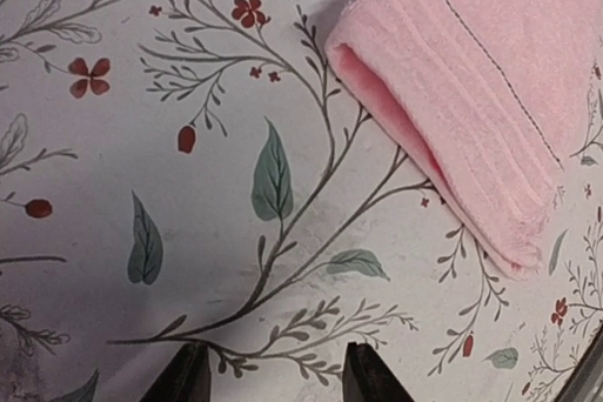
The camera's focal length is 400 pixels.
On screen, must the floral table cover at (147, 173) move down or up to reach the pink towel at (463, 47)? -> Up
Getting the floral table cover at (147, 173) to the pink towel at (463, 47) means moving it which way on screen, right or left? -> Right
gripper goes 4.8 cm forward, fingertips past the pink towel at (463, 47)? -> Nope
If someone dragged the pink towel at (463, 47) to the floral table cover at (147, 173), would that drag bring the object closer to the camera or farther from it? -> Closer
